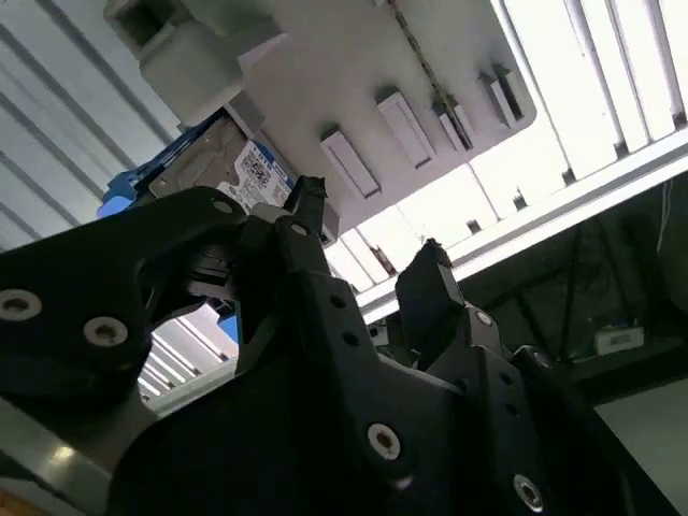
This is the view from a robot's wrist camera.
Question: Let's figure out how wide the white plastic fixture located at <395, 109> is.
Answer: 1.7 cm

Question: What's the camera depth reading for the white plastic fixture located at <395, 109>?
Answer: 28.7 cm

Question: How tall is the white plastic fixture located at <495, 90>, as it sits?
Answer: 2.0 cm

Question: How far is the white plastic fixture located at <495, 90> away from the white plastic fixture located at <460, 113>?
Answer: 2.4 cm

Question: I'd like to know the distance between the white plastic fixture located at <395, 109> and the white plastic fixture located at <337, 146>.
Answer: 4.7 cm

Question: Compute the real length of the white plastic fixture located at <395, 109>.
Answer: 5.3 cm

